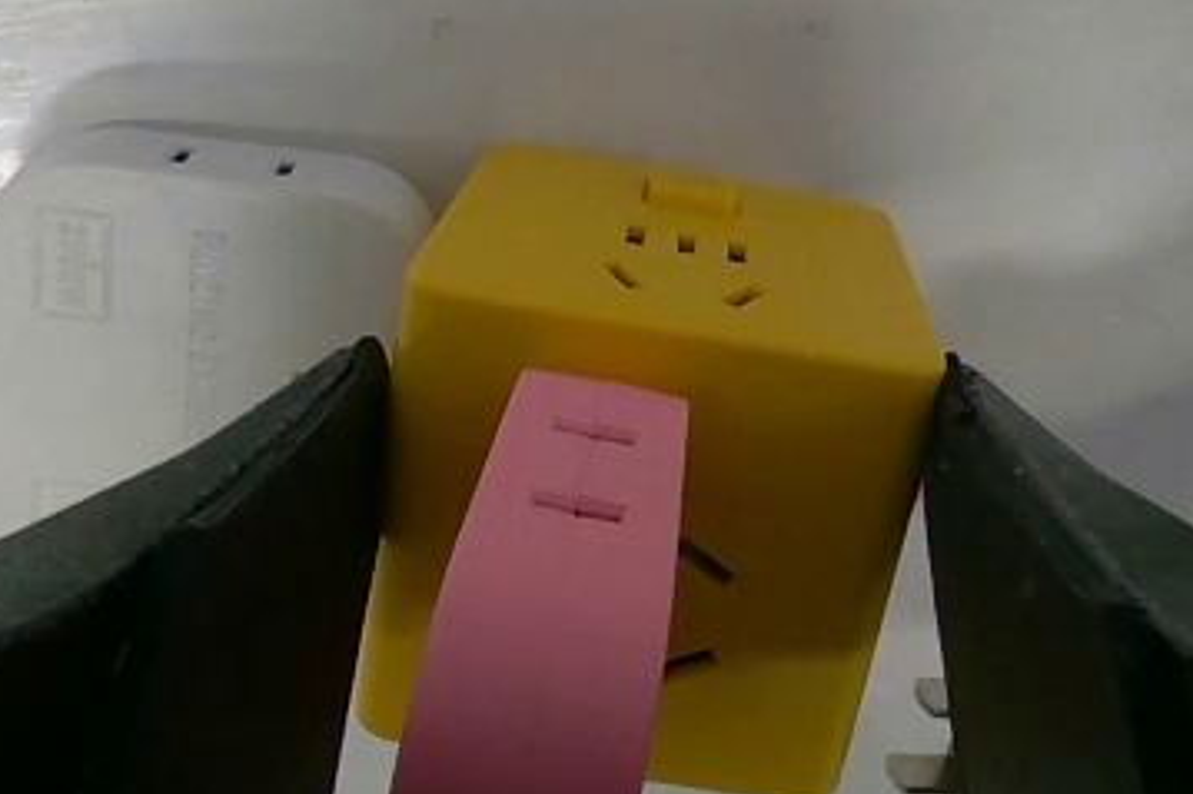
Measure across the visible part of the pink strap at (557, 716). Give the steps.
Physical size: about 1.6 cm
Edges: (418, 689), (649, 735)
Size in the image = sqrt((649 - 418)^2 + (735 - 689)^2) = 236 px
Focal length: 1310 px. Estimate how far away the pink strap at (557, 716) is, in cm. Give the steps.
Distance from the camera = focal length * physical size / size in the image = 1310 * 1.6 / 236 = 8.9 cm
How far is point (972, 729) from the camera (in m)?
0.123
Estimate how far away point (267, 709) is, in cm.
10.6
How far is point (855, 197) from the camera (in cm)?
20.9
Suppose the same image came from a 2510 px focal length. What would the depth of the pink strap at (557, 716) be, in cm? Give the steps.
Distance from the camera = focal length * physical size / size in the image = 2510 * 1.6 / 236 = 17.0 cm
